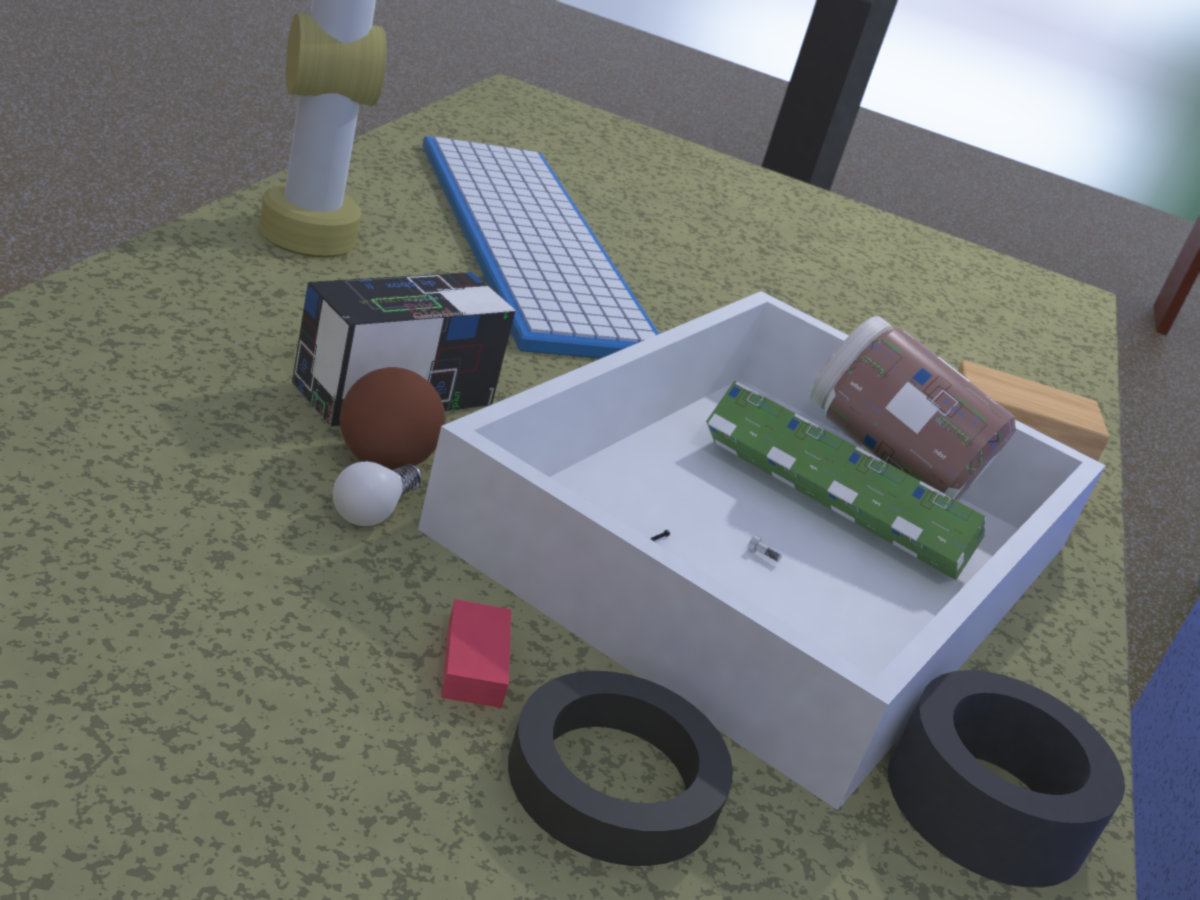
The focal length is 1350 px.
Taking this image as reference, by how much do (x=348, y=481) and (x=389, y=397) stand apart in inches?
2.63

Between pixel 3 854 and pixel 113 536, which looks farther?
pixel 113 536

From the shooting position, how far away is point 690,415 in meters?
1.044

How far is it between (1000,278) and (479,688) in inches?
40.26

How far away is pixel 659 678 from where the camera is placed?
29.72 inches

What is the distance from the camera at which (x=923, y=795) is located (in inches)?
27.83

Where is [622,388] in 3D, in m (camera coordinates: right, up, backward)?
(0.016, 0.043, -0.942)

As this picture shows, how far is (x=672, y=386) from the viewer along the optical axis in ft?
3.323

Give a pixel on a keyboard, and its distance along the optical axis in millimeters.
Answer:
[537,251], 1207 millimeters

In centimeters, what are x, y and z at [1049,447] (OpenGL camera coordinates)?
(32.9, 0.2, -99.1)

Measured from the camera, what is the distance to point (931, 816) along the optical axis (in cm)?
70.4

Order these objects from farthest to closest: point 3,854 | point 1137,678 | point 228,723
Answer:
1. point 1137,678
2. point 228,723
3. point 3,854

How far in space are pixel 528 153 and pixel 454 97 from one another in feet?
0.681

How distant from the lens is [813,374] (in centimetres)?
108.3

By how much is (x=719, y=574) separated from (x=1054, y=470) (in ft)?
0.965

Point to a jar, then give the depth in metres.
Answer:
(911, 408), 0.933 metres

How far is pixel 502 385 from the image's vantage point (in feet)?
3.328

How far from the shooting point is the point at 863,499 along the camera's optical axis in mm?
931

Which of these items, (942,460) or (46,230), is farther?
(46,230)
